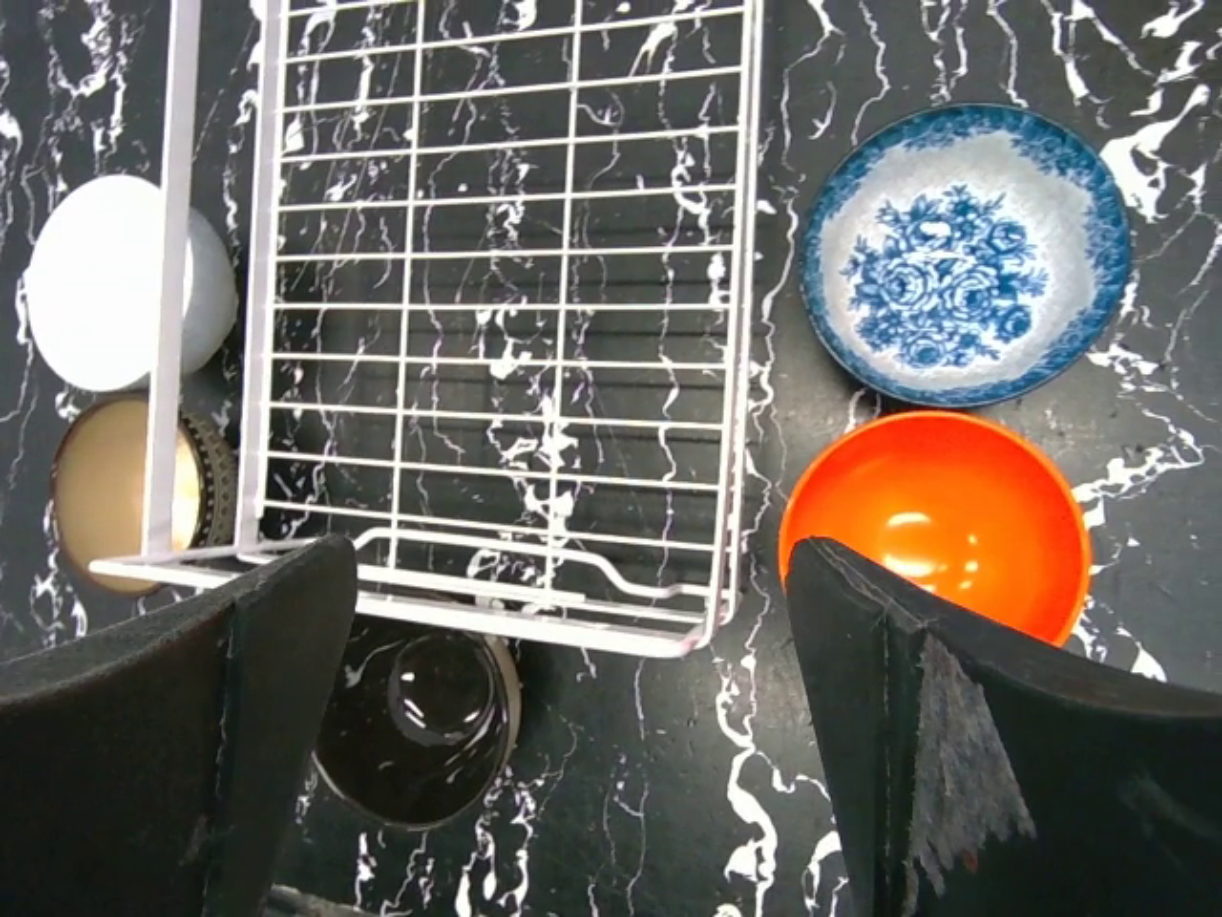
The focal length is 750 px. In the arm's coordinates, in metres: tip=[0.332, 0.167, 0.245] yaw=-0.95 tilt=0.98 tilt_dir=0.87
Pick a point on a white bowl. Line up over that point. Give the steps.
White bowl: at (96, 272)
Going straight down, the gripper lands at: (738, 526)
Error right in the image ~ -0.340 m
Error up in the image ~ 0.138 m
Image right, in the arm's axes = (cos(yaw), sin(yaw)) = (cos(-0.95), sin(-0.95)) = (0.582, -0.813)
Image up, in the arm's axes = (-sin(yaw), cos(yaw)) = (0.813, 0.582)
Move = error right * image right + error up * image up = -0.340 * (0.582, -0.813) + 0.138 * (0.813, 0.582) = (-0.086, 0.357) m
Goal = tip + move = (0.332, 0.167) + (-0.086, 0.357) = (0.246, 0.524) m
Length of the move = sqrt((-0.086)**2 + 0.357**2) = 0.367 m
Lined up to begin with (within 0.02 m)? 0.367 >= 0.02, so no
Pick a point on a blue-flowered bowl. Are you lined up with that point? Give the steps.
Blue-flowered bowl: at (965, 268)
Going straight down, the gripper lands at: (738, 526)
Error right in the image ~ 0.101 m
Error up in the image ~ 0.114 m
Image right, in the arm's axes = (cos(yaw), sin(yaw)) = (cos(-0.95), sin(-0.95)) = (0.582, -0.813)
Image up, in the arm's axes = (-sin(yaw), cos(yaw)) = (0.813, 0.582)
Move = error right * image right + error up * image up = 0.101 * (0.582, -0.813) + 0.114 * (0.813, 0.582) = (0.151, -0.016) m
Goal = tip + move = (0.332, 0.167) + (0.151, -0.016) = (0.483, 0.151) m
Length of the move = sqrt(0.151**2 + (-0.016)**2) = 0.152 m
Lined up (within 0.02 m)? 0.152 >= 0.02, so no
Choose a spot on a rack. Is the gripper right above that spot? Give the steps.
Rack: at (503, 220)
Going straight down, the gripper lands at: (738, 526)
Error right in the image ~ -0.126 m
Error up in the image ~ 0.164 m
Image right, in the arm's axes = (cos(yaw), sin(yaw)) = (cos(-0.95), sin(-0.95)) = (0.582, -0.813)
Image up, in the arm's axes = (-sin(yaw), cos(yaw)) = (0.813, 0.582)
Move = error right * image right + error up * image up = -0.126 * (0.582, -0.813) + 0.164 * (0.813, 0.582) = (0.060, 0.198) m
Goal = tip + move = (0.332, 0.167) + (0.060, 0.198) = (0.392, 0.365) m
Length of the move = sqrt(0.060**2 + 0.198**2) = 0.207 m
Lined up (within 0.02 m)? 0.207 >= 0.02, so no
